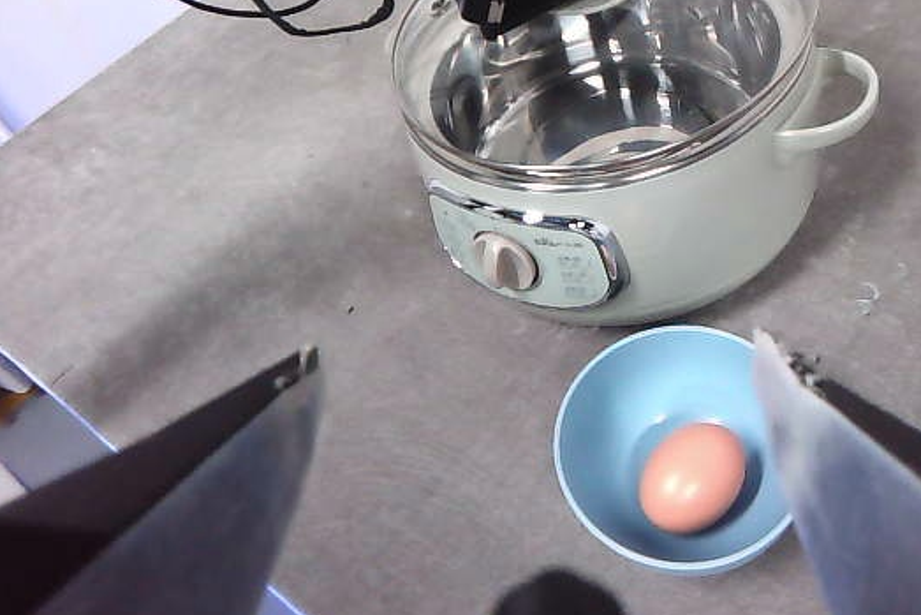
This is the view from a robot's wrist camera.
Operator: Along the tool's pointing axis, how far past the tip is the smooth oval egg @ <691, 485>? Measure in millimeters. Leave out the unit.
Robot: 184
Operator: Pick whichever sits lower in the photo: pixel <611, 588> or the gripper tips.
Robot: pixel <611, 588>
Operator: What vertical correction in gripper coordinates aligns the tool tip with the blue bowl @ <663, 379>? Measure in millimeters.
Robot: 159 down
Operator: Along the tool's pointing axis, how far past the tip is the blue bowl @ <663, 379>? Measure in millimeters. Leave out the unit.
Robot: 241
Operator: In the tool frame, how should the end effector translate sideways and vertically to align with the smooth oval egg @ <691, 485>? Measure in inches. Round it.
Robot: 3 to the right; 7 down
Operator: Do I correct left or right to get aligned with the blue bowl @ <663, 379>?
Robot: right
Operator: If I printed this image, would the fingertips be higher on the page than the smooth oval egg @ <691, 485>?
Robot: yes
